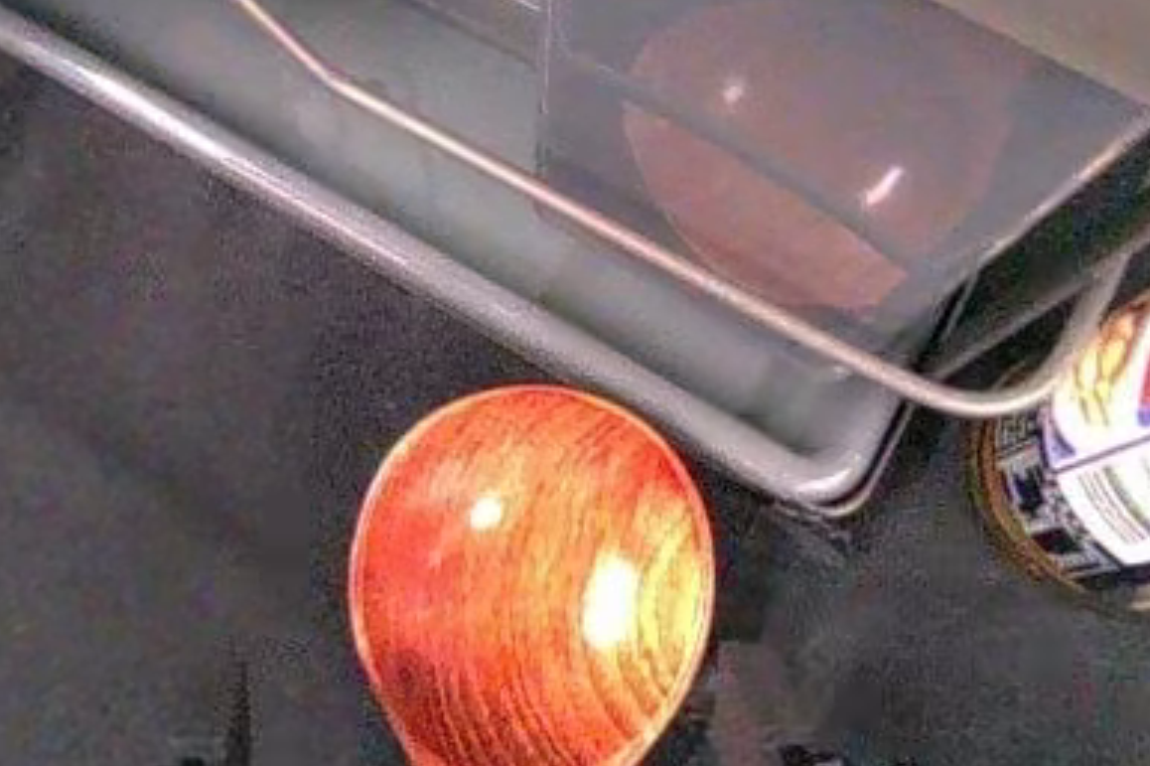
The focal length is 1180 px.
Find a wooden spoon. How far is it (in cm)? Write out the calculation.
Position in the image: (534, 564)
Edges: (383, 702), (714, 585)
Apparent span = sqrt((714 - 383)^2 + (702 - 585)^2) = 351 px
Physical span: about 5.9 cm
Depth = focal length * physical span / apparent span = 1180 * 5.9 / 351 = 19.8 cm
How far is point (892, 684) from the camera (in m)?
0.208
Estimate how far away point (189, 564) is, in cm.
22.2
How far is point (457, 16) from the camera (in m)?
0.246
